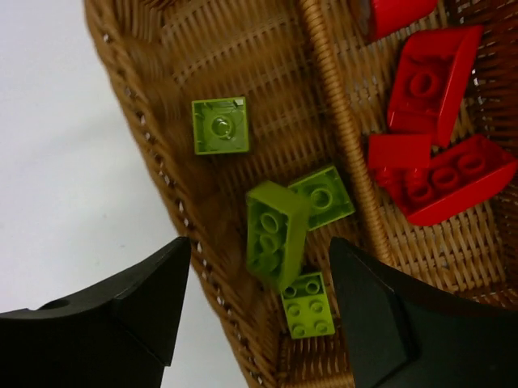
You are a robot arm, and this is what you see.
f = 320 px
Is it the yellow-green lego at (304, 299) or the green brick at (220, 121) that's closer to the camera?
The green brick.
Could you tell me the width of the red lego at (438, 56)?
0.037 meters.
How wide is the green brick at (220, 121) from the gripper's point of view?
0.032 meters.
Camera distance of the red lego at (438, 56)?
0.166 meters.
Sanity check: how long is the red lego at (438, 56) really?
0.055 meters.
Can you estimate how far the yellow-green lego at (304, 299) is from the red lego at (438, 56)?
0.168 meters.
